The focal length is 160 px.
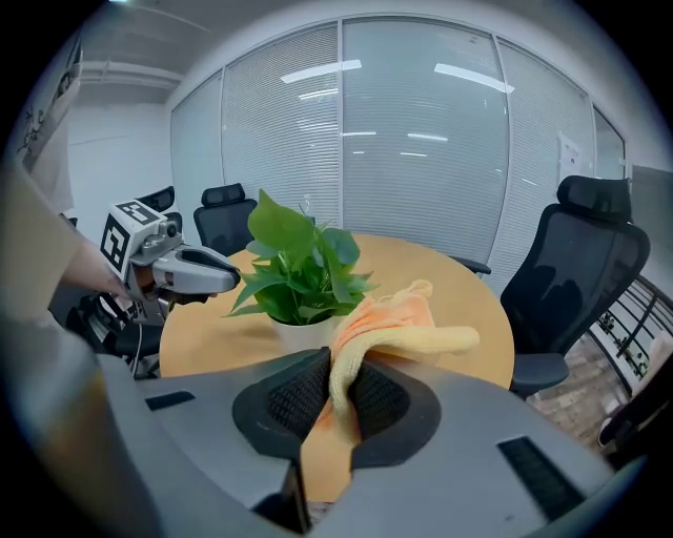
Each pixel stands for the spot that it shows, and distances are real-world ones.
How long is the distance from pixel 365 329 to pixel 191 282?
18.2 cm

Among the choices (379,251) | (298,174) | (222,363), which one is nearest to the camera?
(222,363)

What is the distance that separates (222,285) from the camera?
0.160 metres

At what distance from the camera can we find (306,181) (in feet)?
3.360

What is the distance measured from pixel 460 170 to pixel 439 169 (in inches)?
5.61

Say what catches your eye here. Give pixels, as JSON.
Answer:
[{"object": "white flower pot", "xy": [303, 334]}]

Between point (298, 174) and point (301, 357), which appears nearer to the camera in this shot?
point (301, 357)

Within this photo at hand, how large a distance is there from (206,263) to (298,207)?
103.8 cm

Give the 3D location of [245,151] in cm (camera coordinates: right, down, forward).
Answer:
(-75.7, -95.2, 100.7)

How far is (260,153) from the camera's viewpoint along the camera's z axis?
3.271 ft

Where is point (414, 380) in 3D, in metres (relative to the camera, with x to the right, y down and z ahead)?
(0.035, 0.052, 0.061)

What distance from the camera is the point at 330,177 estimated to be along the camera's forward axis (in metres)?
0.976

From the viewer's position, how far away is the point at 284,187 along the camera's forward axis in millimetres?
1077

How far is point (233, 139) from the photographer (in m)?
0.973

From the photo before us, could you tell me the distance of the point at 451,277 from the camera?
47.3 cm

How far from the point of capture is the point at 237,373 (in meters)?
0.060

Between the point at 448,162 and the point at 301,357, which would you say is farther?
the point at 448,162

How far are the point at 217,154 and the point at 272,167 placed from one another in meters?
0.688
